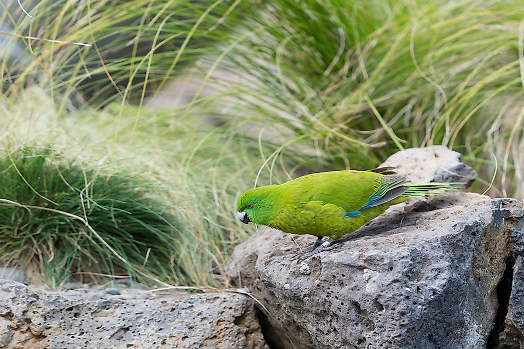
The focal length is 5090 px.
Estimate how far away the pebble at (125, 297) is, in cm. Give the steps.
Edge pixels: (112, 296), (135, 298)
Actual size ≈ 2.7 cm
Size in the image = √((135 − 112)² + (298 − 296)²) = 23 px
Depth = focal length × actual size ÷ size in the image = 5090 × 2.7 ÷ 23 = 597.5 cm
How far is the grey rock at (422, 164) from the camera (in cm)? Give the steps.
Edge pixels: (380, 164), (477, 174)
Actual size ≈ 11.1 cm
Size in the image = √((477 − 380)² + (174 − 164)²) = 98 px
Depth = focal length × actual size ÷ size in the image = 5090 × 11.1 ÷ 98 = 576.5 cm
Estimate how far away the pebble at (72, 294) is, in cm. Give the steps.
Edge pixels: (62, 293), (83, 294)
Actual size ≈ 2.4 cm
Size in the image = √((83 − 62)² + (294 − 293)²) = 21 px
Depth = focal length × actual size ÷ size in the image = 5090 × 2.4 ÷ 21 = 581.7 cm
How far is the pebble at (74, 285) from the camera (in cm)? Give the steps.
Edge pixels: (63, 286), (82, 286)
Actual size ≈ 2.2 cm
Size in the image = 82 − 63 = 19 px
Depth = focal length × actual size ÷ size in the image = 5090 × 2.2 ÷ 19 = 589.4 cm
